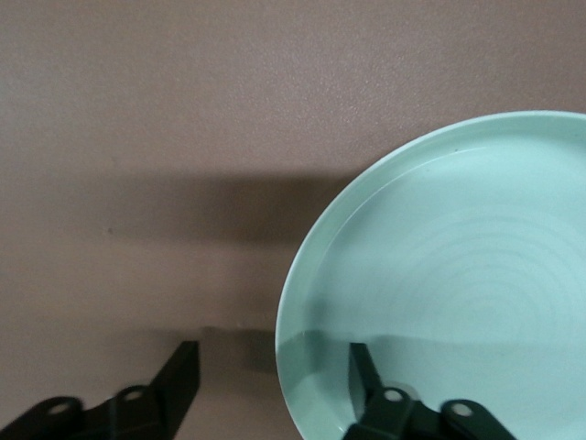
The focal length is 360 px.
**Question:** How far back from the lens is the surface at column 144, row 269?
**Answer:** About 6.3 inches

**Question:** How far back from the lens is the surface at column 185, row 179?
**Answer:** About 5.9 inches

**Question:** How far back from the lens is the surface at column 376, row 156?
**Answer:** About 5.6 inches

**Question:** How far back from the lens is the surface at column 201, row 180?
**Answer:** About 5.9 inches

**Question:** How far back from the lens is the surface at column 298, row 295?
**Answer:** About 5.8 inches

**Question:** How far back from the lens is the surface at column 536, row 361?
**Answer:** About 6.0 inches

